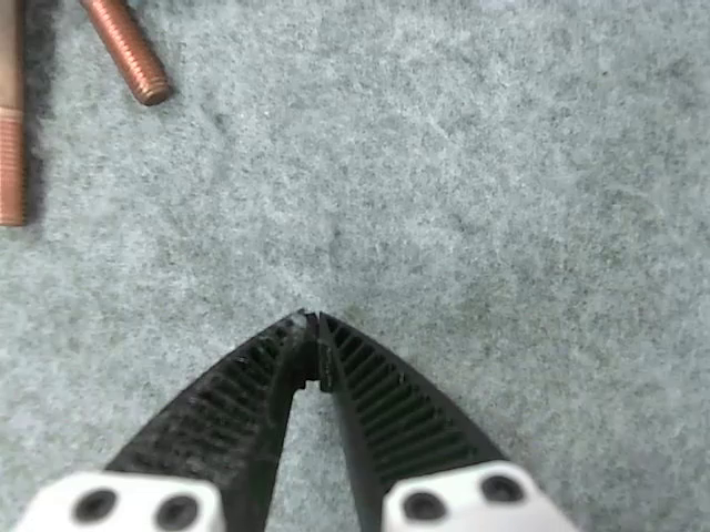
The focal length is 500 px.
<question>Which is at less depth: the spot at (404, 498) or the spot at (185, 349)?
a) the spot at (404, 498)
b) the spot at (185, 349)</question>
<answer>a)</answer>
<question>Depth of the spot at (546, 425) from the viewer?
a) 3 inches
b) 5 inches</question>
<answer>b)</answer>
<question>How far away from the viewer does the spot at (279, 120) sit?
a) 10 inches
b) 20 inches
c) 5 inches</question>
<answer>c)</answer>
<question>Check whether the distance from the camera to the spot at (33, 457) is below 2.7 inches.
a) Yes
b) No</question>
<answer>b)</answer>
<question>How much distance separates the camera from the spot at (393, 498)?
a) 4 inches
b) 3 inches</question>
<answer>b)</answer>
<question>Depth estimate for the spot at (472, 426), please.
a) 4 inches
b) 5 inches</question>
<answer>a)</answer>
